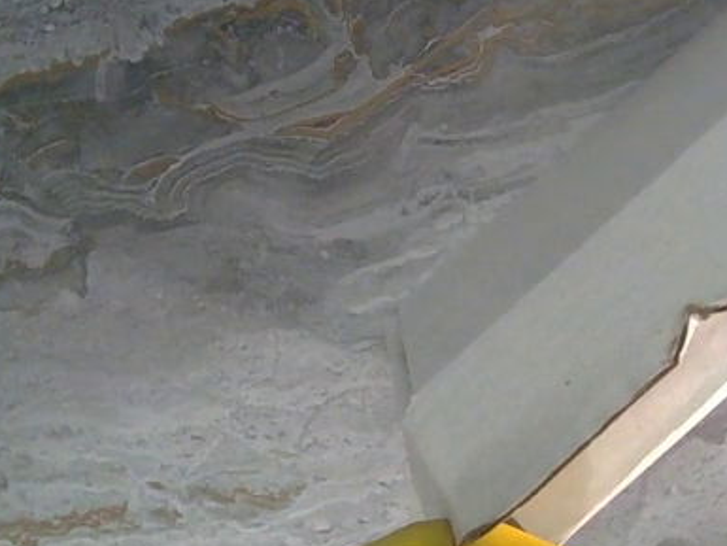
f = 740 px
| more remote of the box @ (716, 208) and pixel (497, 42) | Pixel (497, 42) |
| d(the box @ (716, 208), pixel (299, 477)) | 16.9 centimetres |
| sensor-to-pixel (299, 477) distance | 23.5 centimetres |
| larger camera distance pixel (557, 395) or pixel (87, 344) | Pixel (87, 344) |
